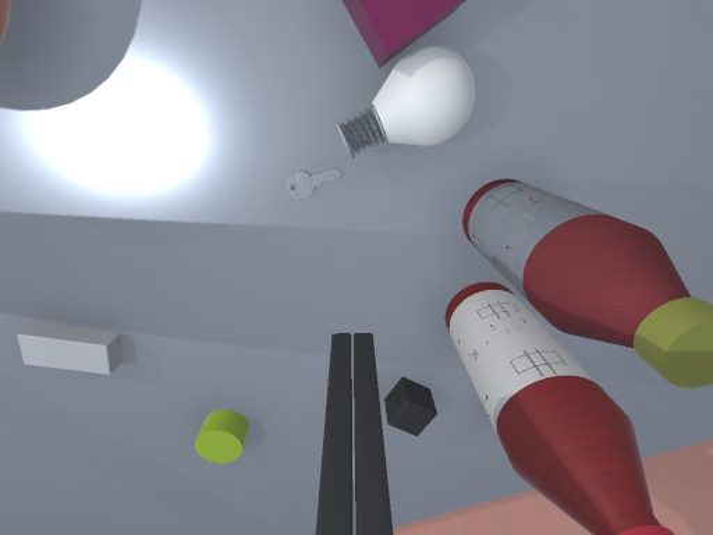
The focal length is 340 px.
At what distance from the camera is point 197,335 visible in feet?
1.03

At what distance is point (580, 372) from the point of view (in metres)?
0.20

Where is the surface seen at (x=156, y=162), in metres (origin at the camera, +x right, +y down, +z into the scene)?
(-0.148, -0.078, 0.252)

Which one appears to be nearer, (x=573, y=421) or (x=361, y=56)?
(x=573, y=421)

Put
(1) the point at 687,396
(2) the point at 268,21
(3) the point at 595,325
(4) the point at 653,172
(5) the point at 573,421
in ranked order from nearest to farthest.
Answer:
1. (3) the point at 595,325
2. (5) the point at 573,421
3. (2) the point at 268,21
4. (4) the point at 653,172
5. (1) the point at 687,396

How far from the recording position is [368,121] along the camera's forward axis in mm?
212

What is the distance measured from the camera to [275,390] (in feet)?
1.13

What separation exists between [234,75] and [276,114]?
0.04m

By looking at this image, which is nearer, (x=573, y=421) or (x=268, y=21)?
(x=573, y=421)

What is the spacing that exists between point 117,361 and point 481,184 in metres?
0.35

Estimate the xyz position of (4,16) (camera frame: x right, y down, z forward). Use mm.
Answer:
(-188, -134, 182)

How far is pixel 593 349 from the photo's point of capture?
33.2cm

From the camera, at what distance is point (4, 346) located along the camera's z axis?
314 mm

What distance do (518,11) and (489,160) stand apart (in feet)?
0.30

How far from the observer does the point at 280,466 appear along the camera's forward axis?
1.276ft

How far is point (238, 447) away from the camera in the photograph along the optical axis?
0.34 meters

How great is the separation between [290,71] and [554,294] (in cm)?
21.2
